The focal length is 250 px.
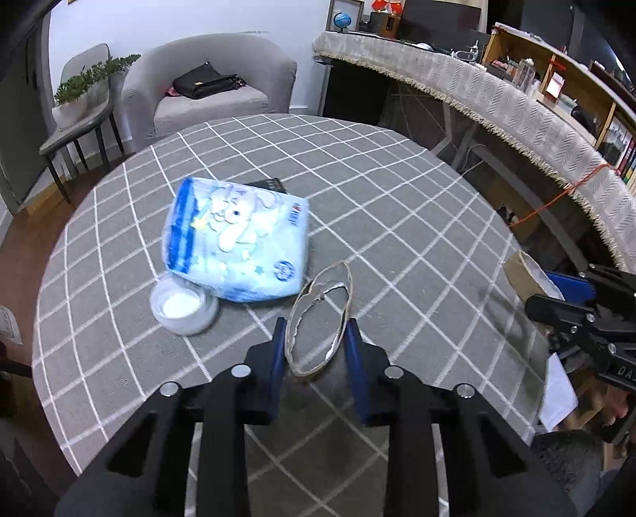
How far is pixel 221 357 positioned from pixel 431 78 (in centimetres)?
101.2

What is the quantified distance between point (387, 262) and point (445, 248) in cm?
6.4

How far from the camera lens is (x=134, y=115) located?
1.903ft

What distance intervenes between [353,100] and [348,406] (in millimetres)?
1617

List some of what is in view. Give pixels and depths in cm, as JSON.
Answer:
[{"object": "table", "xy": [398, 191], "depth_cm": 22.6}, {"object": "small white tub", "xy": [185, 308], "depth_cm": 11.2}, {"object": "blue-and-white tissue pack", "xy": [239, 239], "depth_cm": 12.2}]

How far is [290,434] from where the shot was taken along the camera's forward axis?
0.096m

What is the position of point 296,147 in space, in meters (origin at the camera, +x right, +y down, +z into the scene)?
(-0.022, -0.128, 0.250)

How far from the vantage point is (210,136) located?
25.1 centimetres

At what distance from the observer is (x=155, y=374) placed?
100 mm

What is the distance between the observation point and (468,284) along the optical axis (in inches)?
6.59

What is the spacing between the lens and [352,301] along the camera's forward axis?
0.481 feet

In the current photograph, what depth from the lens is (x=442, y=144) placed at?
3.153 ft

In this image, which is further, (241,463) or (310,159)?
(310,159)

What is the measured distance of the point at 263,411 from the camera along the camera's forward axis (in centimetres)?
6.5

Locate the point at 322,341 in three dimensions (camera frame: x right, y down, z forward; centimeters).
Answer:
(0.4, 4.2, 12.9)

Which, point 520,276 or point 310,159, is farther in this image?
point 310,159

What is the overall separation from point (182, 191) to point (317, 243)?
0.314 feet
